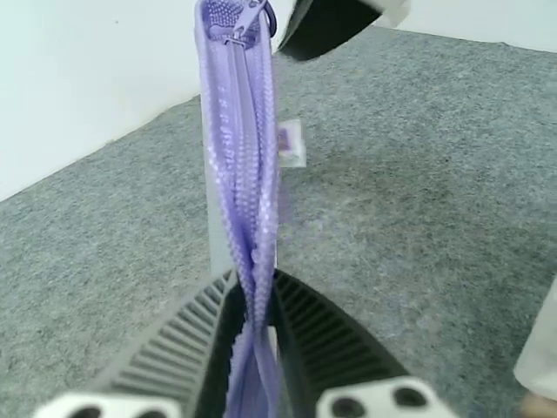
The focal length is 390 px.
> What is the distance between the point at 450,117 and the point at 451,117, measured point to point, in mm? Leave out the unit.
2
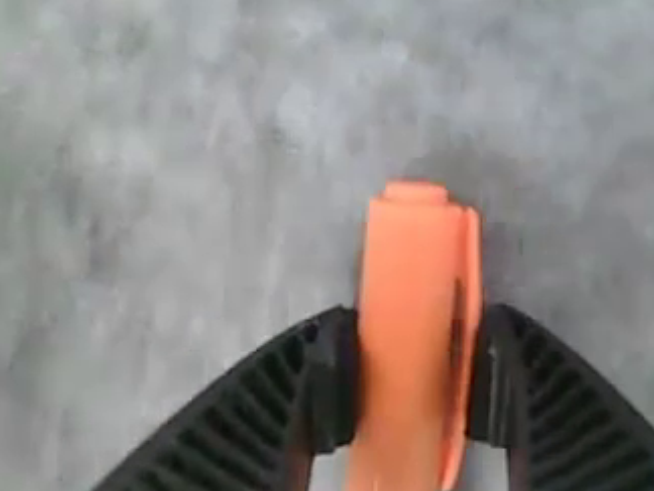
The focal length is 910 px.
> What is the distance between the point at 352,342 and the point at 398,126, measured point to point, in mm? Leave out the unit.
32
